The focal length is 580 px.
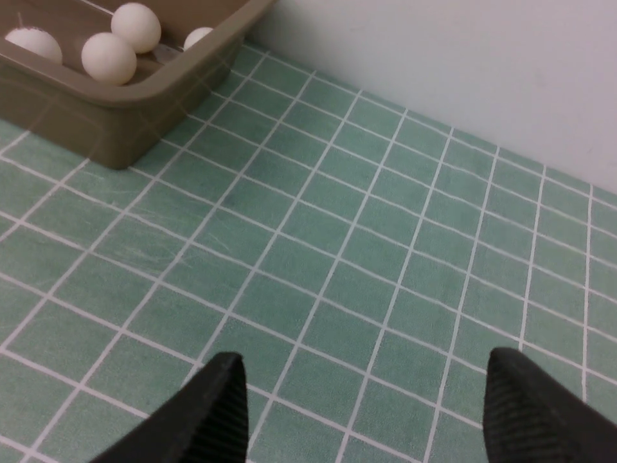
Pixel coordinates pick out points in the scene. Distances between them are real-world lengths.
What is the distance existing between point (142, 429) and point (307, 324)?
294 mm

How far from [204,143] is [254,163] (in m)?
0.043

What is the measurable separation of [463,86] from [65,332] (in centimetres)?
39.0

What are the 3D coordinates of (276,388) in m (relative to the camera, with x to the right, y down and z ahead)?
(-0.019, 0.093, 0.344)

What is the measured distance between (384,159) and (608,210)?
0.719ft

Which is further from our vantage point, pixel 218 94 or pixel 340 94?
pixel 340 94

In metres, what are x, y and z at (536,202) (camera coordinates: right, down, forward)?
(0.206, -0.026, 0.514)

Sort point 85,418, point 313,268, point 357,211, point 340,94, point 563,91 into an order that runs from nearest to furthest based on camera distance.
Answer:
1. point 85,418
2. point 313,268
3. point 357,211
4. point 563,91
5. point 340,94

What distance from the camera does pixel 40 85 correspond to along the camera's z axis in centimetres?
37.4

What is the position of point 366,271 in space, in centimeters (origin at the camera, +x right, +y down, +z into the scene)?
(4.2, 2.9, 41.9)

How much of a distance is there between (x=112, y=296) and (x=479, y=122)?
369 mm

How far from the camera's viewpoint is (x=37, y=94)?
1.265 feet

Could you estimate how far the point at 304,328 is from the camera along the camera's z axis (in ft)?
1.233

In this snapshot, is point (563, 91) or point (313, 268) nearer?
point (313, 268)

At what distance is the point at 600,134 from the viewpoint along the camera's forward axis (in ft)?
1.694

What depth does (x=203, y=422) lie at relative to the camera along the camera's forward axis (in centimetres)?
8.9

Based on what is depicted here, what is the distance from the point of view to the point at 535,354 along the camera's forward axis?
0.400 metres

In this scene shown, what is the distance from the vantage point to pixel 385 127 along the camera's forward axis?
54.1 cm

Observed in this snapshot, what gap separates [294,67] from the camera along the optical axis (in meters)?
0.570

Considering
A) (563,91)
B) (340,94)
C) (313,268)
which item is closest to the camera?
(313,268)

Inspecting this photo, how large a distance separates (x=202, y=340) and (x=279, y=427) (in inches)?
2.76

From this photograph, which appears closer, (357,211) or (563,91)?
(357,211)

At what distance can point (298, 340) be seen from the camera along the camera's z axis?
14.53 inches
